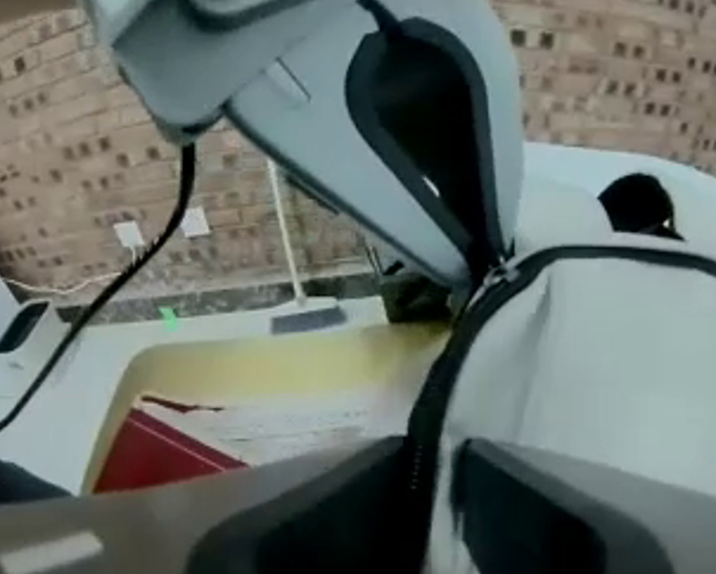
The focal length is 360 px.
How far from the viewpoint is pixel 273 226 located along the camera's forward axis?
114.7 centimetres

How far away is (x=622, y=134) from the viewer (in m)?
0.918

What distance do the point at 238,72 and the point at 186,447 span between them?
0.165m

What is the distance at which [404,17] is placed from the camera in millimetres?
79

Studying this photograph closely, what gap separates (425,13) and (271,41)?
0.041m

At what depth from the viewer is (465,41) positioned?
0.269ft

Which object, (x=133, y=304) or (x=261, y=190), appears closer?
(x=261, y=190)

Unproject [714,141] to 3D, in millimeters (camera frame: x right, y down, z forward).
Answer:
(1368, -574, 893)

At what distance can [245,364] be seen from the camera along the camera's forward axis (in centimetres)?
22.7

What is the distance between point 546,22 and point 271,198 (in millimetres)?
934

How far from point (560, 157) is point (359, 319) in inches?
32.92

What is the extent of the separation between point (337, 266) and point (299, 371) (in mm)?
1054

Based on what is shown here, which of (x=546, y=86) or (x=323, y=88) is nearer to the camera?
(x=323, y=88)

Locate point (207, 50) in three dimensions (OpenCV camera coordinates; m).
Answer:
(-0.035, -0.050, 0.069)

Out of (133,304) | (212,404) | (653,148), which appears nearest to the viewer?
(212,404)

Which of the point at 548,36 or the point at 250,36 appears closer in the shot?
the point at 250,36

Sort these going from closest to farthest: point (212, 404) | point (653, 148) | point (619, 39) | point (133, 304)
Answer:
point (212, 404)
point (619, 39)
point (653, 148)
point (133, 304)

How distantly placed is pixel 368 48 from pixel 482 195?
5.5cm

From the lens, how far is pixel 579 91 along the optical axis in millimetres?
838

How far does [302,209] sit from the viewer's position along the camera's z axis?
43.71 inches

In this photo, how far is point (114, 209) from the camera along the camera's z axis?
1.087 meters

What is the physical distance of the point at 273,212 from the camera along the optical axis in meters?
1.113

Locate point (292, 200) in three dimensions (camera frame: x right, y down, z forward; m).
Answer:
(-0.203, -0.260, 1.087)
